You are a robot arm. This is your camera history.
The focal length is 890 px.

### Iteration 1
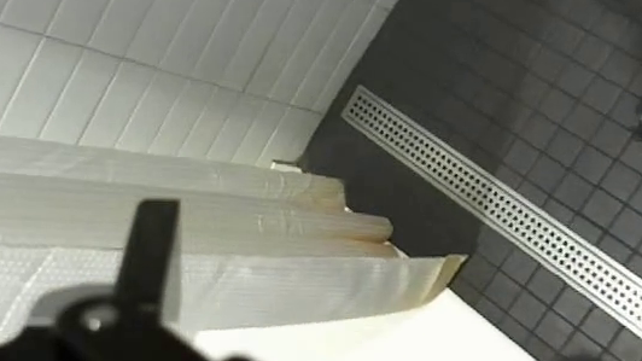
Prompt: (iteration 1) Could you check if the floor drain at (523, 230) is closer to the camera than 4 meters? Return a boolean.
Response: True


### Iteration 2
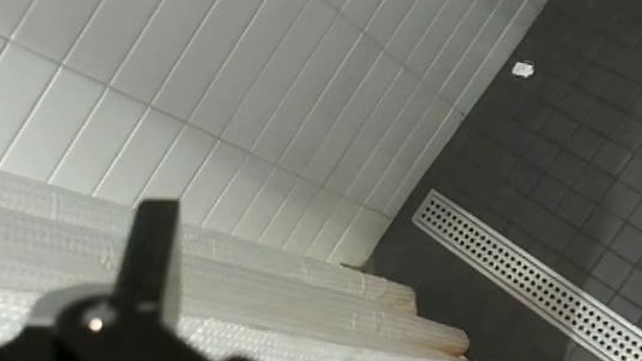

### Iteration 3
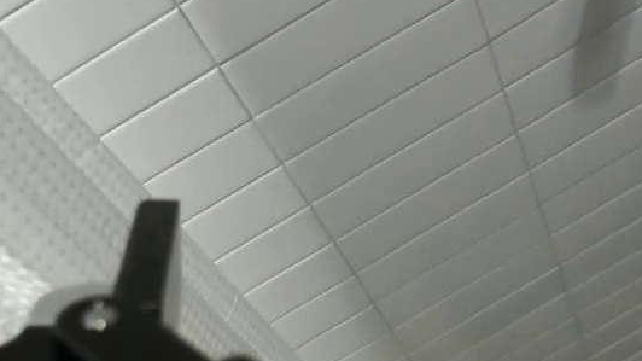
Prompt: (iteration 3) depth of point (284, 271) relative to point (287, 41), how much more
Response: ~0.24 meters.


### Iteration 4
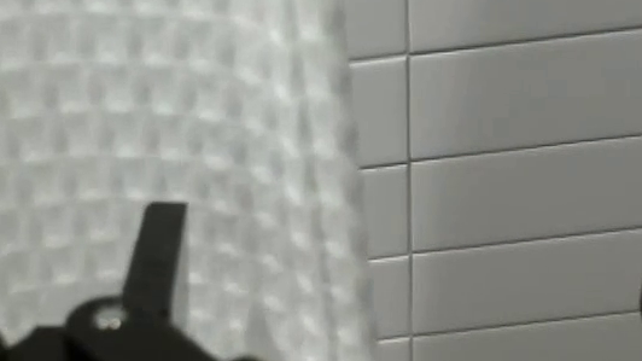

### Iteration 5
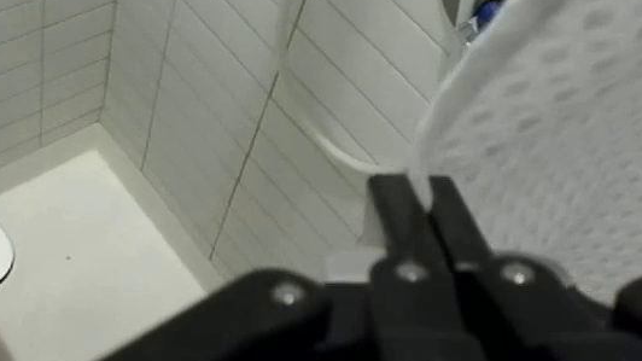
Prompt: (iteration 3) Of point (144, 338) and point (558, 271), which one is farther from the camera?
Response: Point (558, 271).


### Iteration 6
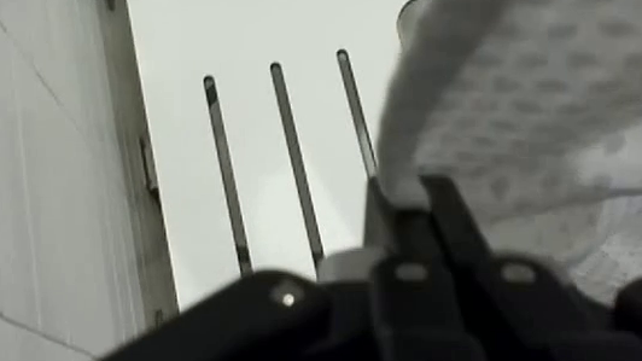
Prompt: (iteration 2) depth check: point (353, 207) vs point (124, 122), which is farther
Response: Point (353, 207).

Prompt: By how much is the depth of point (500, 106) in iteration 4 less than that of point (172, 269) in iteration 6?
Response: 0.55 meters.

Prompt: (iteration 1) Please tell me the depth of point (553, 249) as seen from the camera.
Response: ~1.58 meters.

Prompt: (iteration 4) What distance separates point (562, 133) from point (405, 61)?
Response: ~0.12 meters.

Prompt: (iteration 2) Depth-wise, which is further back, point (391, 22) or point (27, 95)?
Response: Point (391, 22).

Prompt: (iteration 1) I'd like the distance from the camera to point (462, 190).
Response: ~1.67 meters.

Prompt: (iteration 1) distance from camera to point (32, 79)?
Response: ~1.14 meters.

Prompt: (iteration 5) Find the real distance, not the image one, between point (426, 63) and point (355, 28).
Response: ~0.12 meters.

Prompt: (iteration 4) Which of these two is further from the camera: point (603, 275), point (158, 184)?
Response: Point (603, 275).

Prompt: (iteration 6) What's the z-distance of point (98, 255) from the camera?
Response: ~0.89 meters.

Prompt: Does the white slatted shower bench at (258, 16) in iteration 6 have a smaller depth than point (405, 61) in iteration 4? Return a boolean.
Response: False

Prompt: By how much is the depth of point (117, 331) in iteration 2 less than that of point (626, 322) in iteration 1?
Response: 1.40 meters.

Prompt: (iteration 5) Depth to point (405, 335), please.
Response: ~0.11 meters.

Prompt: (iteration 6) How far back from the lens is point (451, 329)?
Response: ~0.11 meters.

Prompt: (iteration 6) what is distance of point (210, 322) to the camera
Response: ~0.11 meters.

